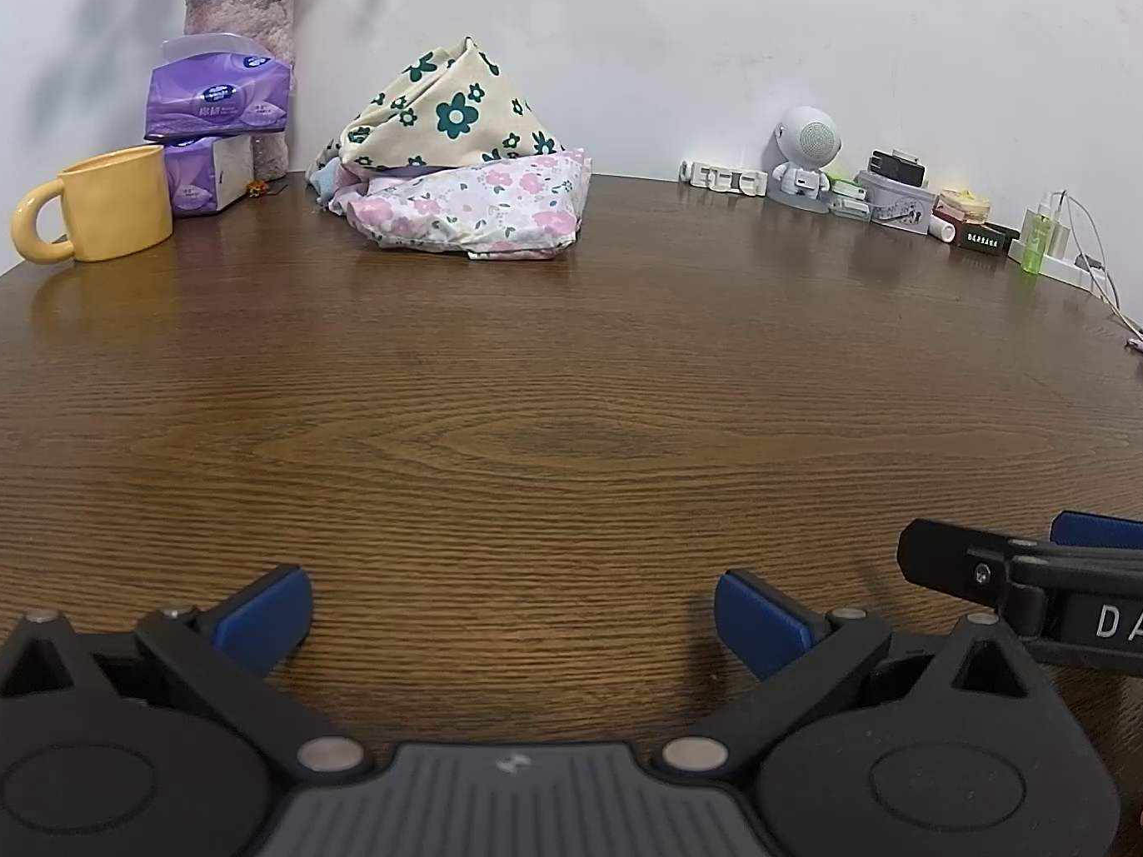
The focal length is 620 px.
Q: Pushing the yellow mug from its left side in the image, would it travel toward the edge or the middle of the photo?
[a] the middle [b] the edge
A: a
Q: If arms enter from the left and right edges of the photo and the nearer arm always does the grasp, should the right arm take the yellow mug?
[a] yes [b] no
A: b
